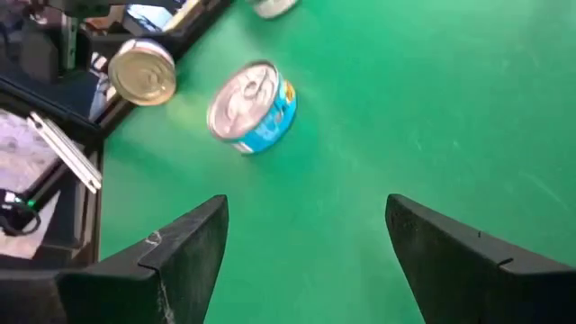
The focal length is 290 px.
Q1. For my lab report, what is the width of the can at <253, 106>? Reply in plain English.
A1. About 7.5 centimetres.

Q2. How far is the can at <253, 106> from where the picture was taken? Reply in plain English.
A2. About 25.3 centimetres.

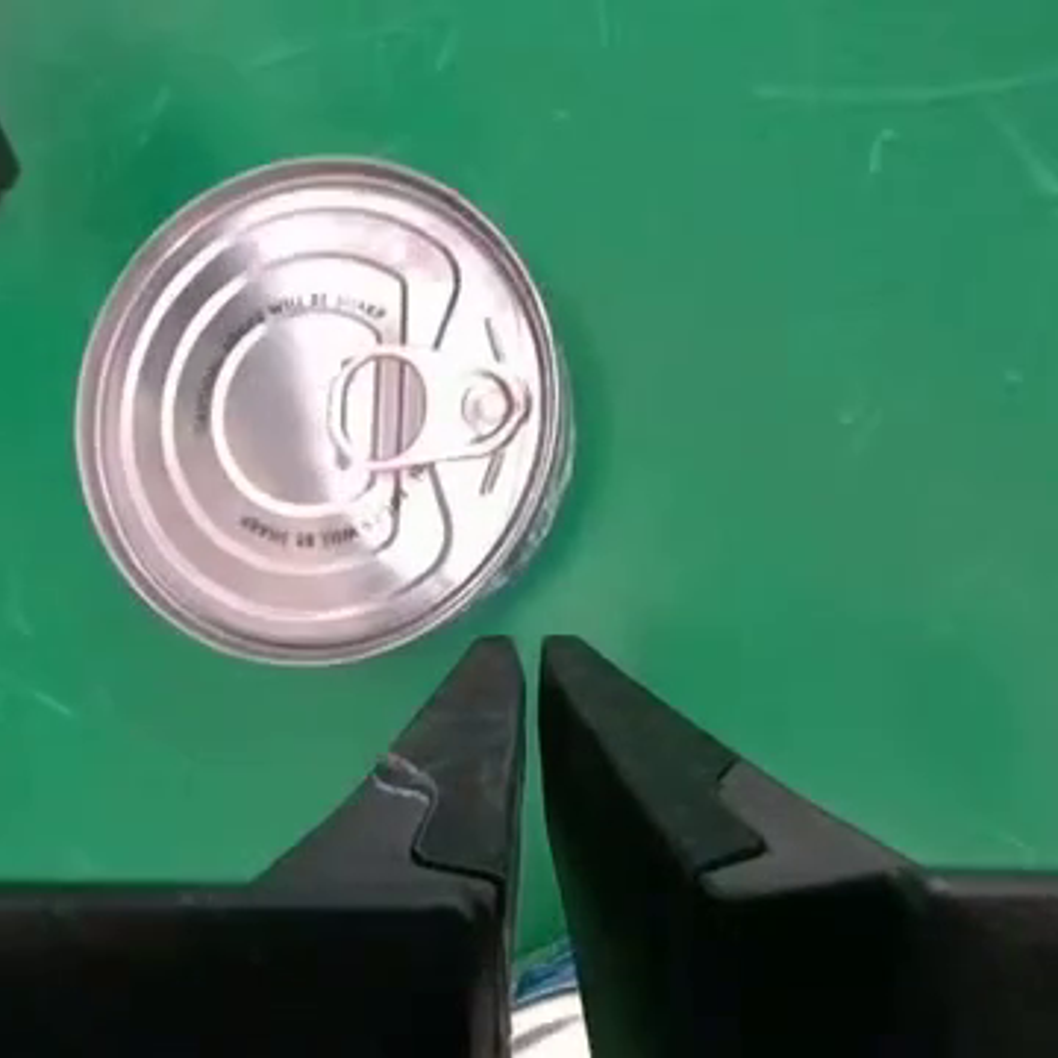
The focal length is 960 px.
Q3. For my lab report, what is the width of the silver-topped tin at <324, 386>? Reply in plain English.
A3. About 8.2 centimetres.

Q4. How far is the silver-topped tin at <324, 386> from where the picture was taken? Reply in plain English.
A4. About 16.0 centimetres.

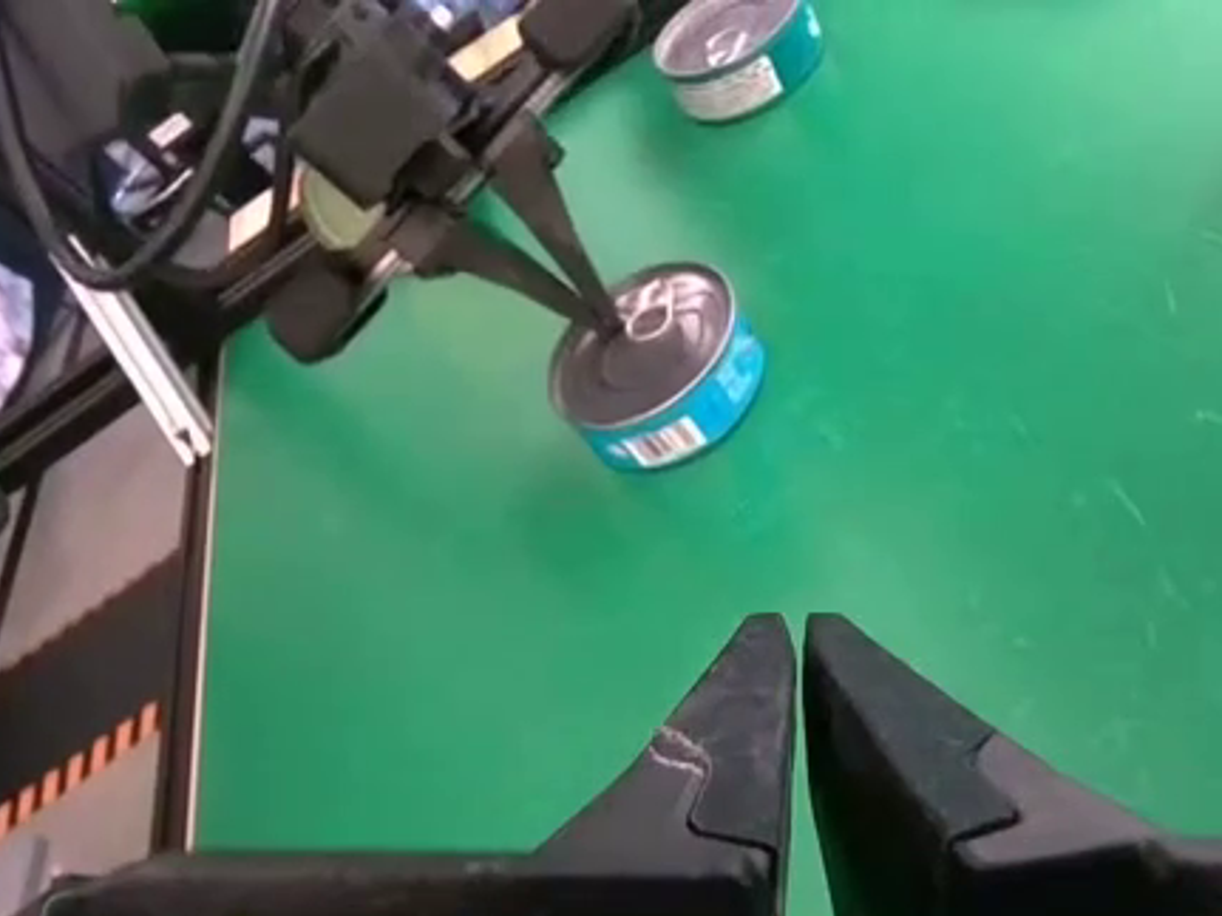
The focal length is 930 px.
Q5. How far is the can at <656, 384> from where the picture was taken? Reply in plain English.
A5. About 35.2 centimetres.

